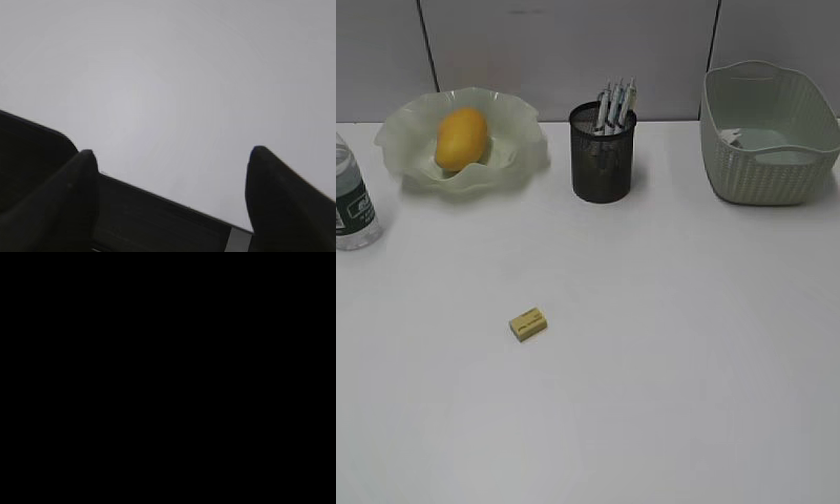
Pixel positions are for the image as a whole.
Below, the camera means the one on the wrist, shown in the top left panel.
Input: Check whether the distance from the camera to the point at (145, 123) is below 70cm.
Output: yes
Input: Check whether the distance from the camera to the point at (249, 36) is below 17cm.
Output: no
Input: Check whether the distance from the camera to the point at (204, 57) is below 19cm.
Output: no
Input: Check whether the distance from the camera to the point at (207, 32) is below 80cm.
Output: yes
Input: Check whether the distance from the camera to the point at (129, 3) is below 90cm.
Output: yes
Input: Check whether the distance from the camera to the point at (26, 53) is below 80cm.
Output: yes
